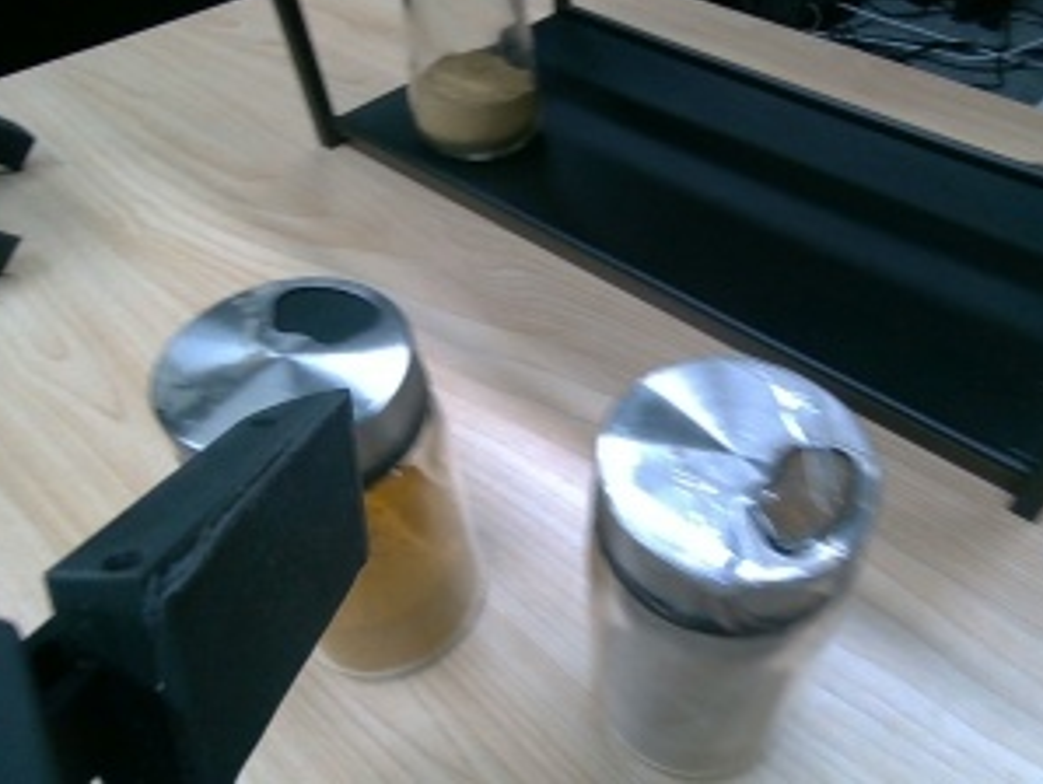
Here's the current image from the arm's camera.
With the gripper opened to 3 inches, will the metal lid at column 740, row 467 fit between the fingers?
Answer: Yes
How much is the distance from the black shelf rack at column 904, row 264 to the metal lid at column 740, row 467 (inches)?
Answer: 8.8 inches
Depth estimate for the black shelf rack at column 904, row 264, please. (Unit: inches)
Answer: 13.0 inches
